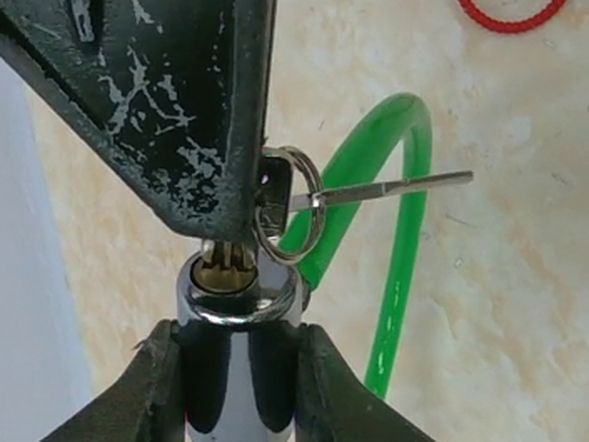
**Question:** Does pixel (135, 44) appear closer to the camera than pixel (120, 204) in this picture? True or false?
**Answer:** True.

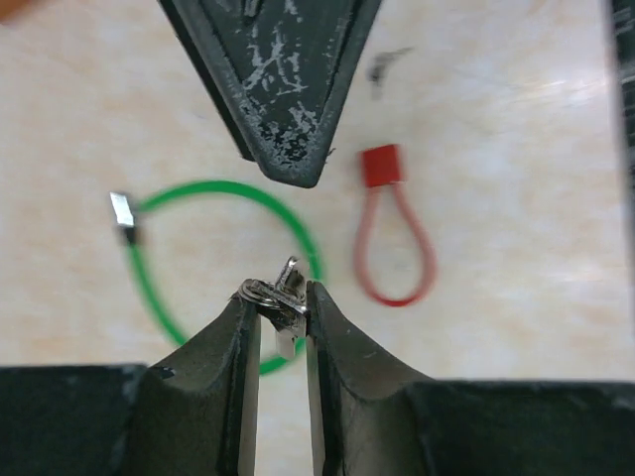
**Question:** Does pixel (501, 96) appear closer to the camera than pixel (295, 19) in this picture? True or false?
**Answer:** False.

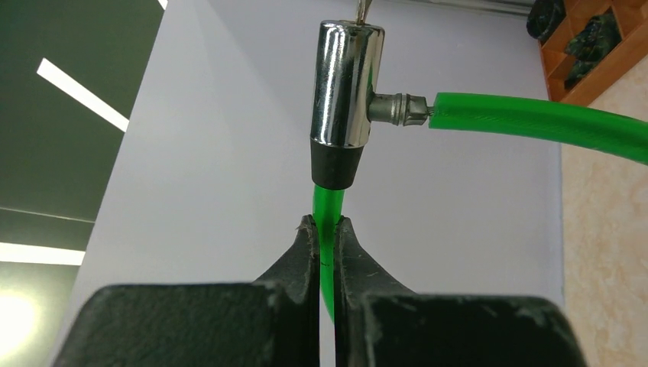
**Question:** Does pixel (536, 118) appear closer to the camera than pixel (402, 139) in this picture? True or false?
**Answer:** True.

